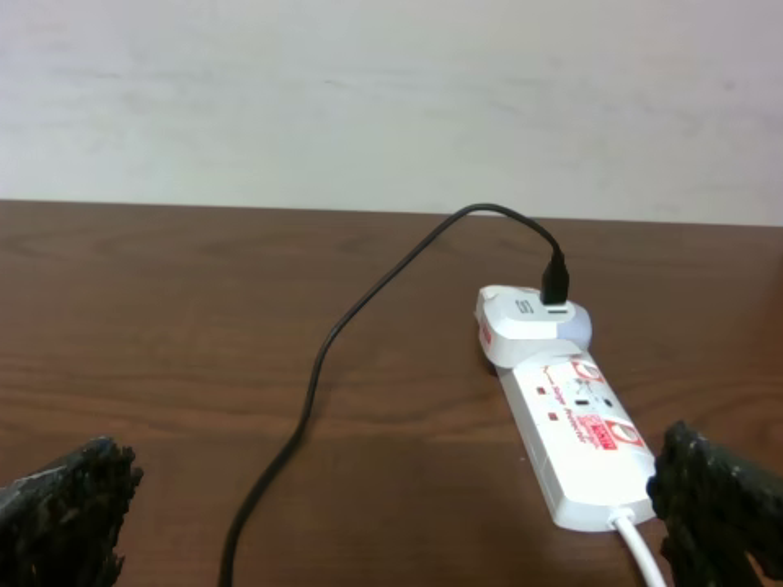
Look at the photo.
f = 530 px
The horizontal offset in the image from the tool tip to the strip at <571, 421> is 0.110 meters right.
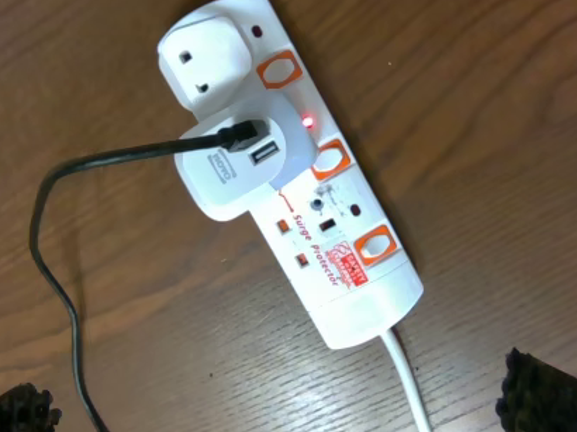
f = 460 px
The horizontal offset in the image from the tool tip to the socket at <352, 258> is 0.053 meters right.
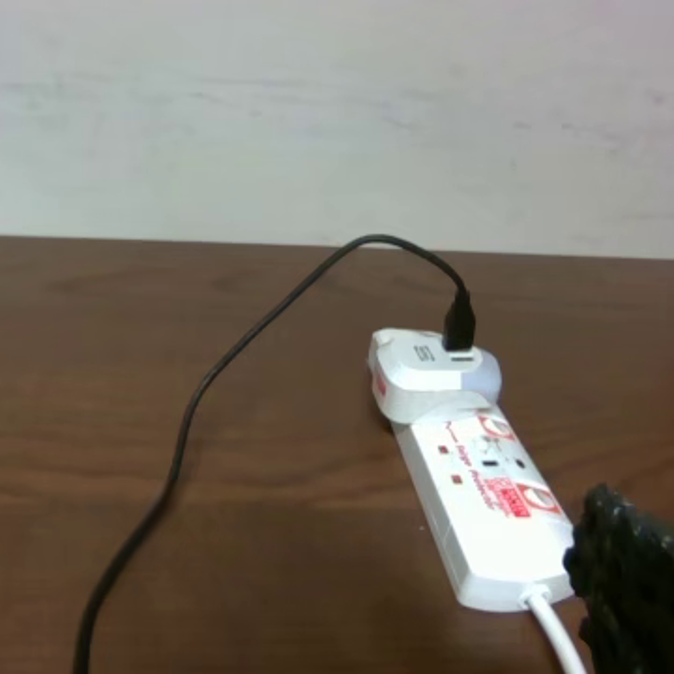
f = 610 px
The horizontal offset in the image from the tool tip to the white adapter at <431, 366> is 0.097 meters right.
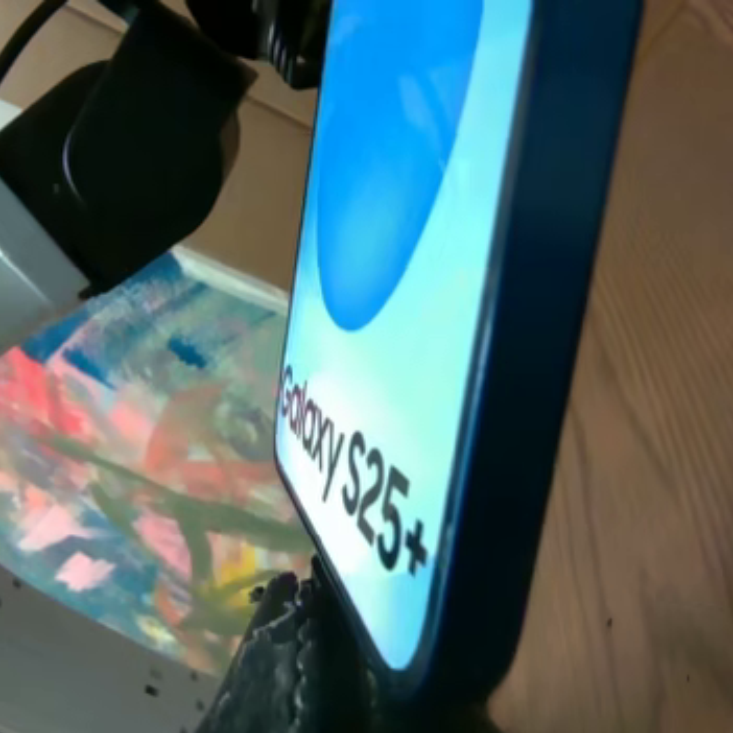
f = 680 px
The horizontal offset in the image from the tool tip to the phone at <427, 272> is 0.010 meters right.
